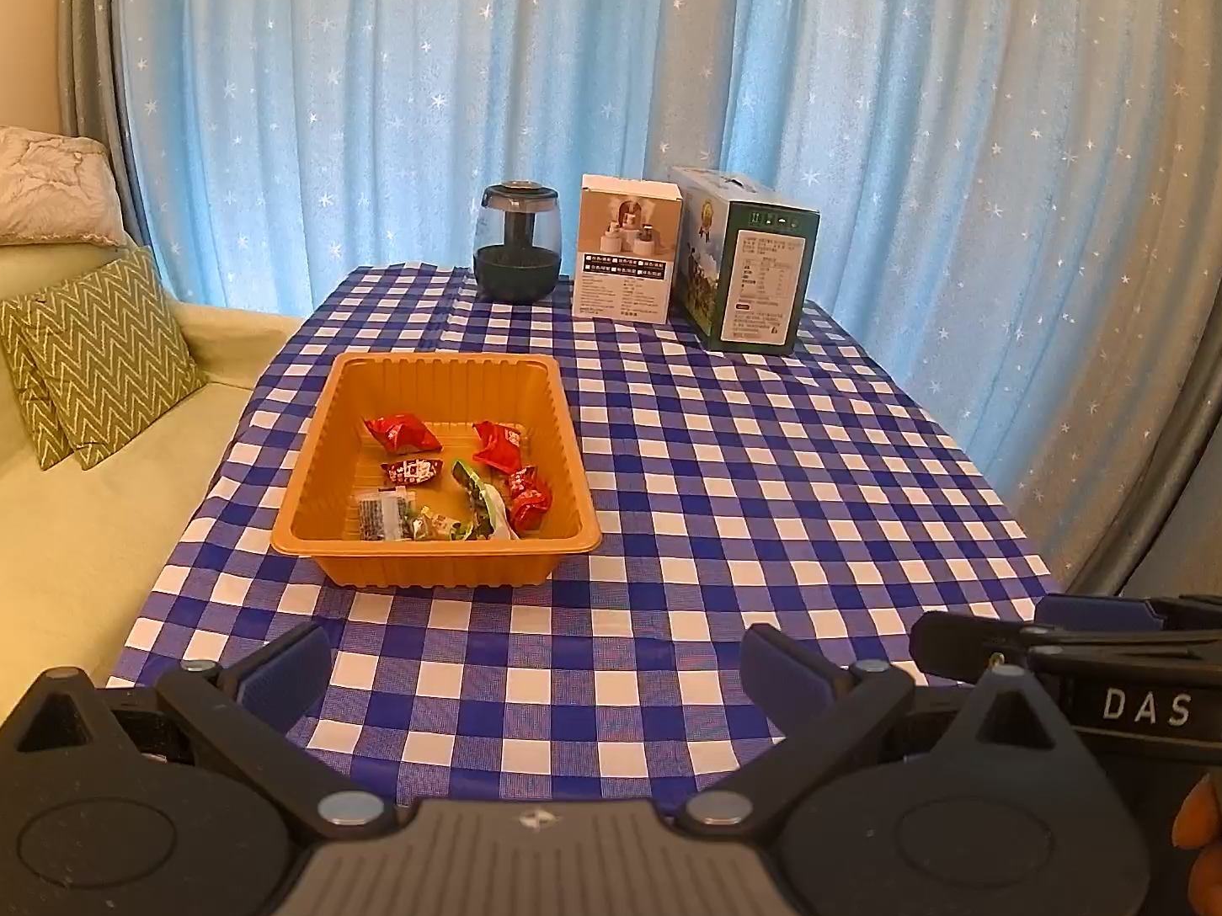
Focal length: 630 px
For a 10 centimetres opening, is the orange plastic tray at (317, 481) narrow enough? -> No
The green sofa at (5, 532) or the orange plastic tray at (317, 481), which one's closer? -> The orange plastic tray
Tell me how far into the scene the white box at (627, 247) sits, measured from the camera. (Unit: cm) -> 80 centimetres
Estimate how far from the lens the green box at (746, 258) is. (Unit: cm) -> 72 centimetres
